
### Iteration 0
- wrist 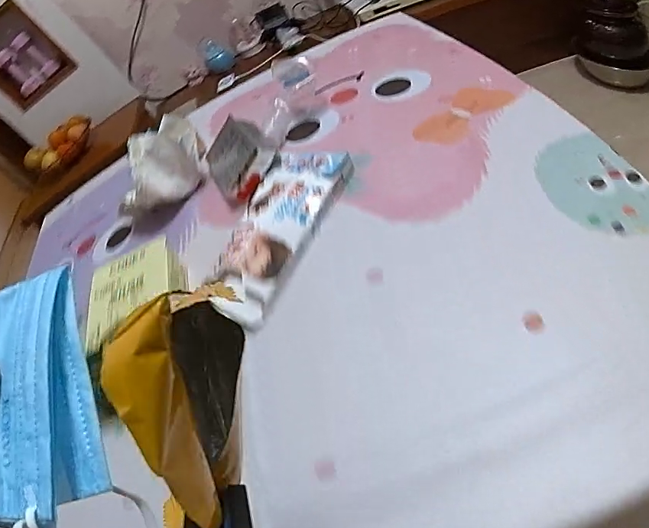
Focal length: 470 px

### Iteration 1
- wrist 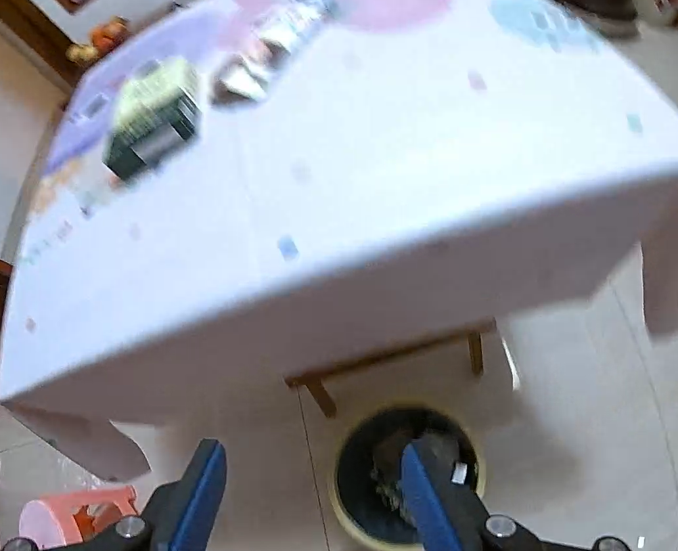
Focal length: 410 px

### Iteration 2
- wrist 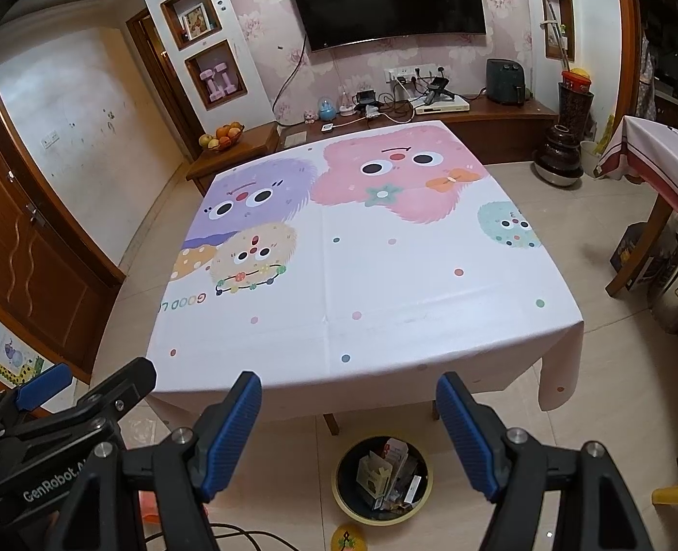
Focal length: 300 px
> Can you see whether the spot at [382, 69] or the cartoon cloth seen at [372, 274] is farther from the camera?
the spot at [382, 69]
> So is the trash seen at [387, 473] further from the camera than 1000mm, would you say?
no
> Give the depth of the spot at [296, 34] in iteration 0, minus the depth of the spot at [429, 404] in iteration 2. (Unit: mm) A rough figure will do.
572mm
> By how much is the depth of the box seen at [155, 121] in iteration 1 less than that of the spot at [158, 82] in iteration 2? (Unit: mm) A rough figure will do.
1943mm
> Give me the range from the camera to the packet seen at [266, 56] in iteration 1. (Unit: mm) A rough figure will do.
323mm
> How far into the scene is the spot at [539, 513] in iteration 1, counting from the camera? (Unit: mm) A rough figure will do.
607mm
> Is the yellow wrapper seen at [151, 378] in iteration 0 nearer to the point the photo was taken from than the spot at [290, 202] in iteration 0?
yes
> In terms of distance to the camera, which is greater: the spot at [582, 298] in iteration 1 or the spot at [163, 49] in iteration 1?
the spot at [163, 49] in iteration 1
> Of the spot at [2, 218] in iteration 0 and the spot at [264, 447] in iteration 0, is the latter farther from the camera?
no
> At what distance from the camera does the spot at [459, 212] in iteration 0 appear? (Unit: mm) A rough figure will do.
328mm
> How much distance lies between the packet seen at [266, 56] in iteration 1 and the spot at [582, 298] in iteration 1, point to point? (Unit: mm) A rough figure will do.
347mm
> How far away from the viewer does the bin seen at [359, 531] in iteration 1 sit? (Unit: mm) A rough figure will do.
496mm
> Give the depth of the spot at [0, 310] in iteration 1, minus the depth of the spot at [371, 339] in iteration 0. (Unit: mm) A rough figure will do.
1235mm
